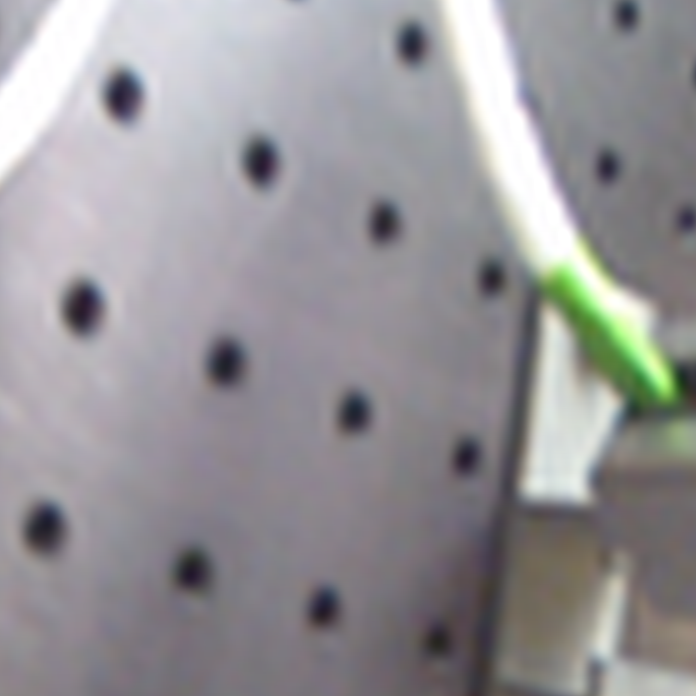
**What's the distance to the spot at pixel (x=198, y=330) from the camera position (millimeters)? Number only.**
190

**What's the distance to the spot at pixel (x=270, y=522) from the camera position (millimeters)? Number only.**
197

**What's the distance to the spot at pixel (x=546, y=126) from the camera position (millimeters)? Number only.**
232

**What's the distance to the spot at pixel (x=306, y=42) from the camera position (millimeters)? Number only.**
201

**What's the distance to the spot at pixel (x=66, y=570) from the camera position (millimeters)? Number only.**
177

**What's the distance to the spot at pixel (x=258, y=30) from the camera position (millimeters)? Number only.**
196

